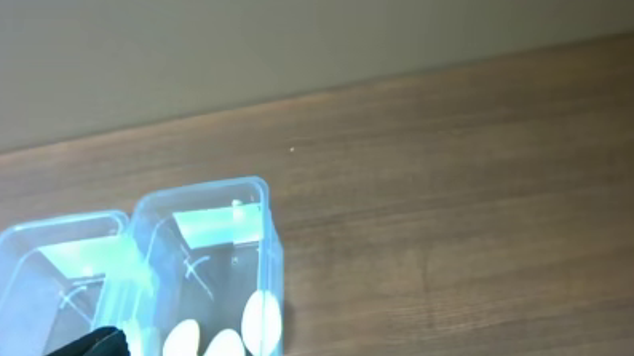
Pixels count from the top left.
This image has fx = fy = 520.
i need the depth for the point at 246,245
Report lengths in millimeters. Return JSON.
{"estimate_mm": 586}

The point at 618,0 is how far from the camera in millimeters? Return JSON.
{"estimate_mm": 653}

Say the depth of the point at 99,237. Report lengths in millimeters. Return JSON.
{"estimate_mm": 540}

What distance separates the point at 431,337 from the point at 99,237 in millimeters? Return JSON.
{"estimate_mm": 337}

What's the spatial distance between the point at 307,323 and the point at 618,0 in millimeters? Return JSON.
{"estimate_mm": 585}

